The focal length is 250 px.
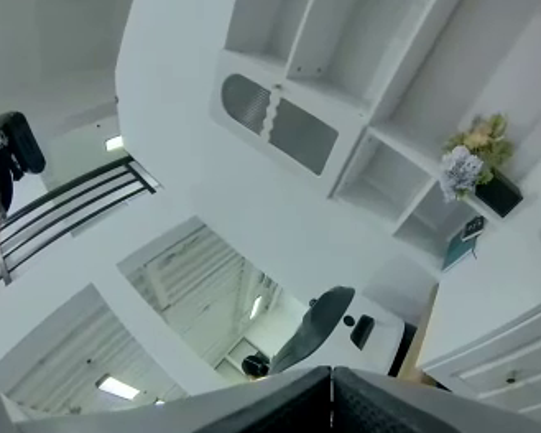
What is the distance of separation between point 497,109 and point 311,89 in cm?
60.9

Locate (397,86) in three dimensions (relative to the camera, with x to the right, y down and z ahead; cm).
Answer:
(35.5, -40.3, 64.5)

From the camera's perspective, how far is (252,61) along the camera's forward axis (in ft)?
2.80

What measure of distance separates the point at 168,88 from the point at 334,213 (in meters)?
1.44

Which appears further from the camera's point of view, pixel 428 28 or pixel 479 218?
pixel 479 218

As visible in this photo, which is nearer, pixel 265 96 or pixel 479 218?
pixel 479 218

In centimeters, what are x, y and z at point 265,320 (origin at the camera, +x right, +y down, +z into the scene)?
(-15.7, 205.6, 476.9)

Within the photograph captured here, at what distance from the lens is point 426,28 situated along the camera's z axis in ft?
1.64

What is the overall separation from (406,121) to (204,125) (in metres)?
1.21

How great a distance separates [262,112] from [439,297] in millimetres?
877

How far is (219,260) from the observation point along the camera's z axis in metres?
3.28

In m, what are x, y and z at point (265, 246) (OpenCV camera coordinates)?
(-0.037, 0.202, 1.728)

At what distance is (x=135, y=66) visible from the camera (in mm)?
1880

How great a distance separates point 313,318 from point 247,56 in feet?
3.47

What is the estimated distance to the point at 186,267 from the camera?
2.79 m

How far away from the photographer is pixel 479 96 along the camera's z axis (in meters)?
0.59

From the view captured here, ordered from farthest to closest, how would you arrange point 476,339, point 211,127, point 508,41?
point 211,127, point 508,41, point 476,339

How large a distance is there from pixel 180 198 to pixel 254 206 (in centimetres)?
97.0

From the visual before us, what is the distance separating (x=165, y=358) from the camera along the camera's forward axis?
138.6 centimetres

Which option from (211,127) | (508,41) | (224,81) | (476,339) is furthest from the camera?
(211,127)

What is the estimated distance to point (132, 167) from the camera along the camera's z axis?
273.0cm

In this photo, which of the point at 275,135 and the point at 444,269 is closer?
the point at 444,269

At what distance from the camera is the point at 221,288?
3.68 metres
